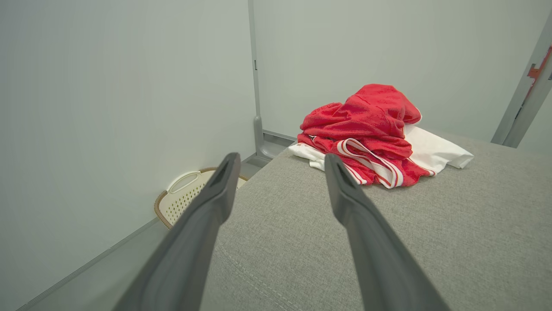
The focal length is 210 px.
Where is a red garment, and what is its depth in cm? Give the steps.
Pixel: (353, 130)
Edges: (346, 100), (388, 187)
Size in pixels = √((388 − 346)² + (187 − 100)²) = 97 px
Actual size ≈ 14.5 cm
Depth = focal length × actual size / size in pixels = 210 × 14.5 / 97 = 31.4 cm
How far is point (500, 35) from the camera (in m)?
0.55
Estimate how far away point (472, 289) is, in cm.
18.7
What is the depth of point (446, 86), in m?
0.66
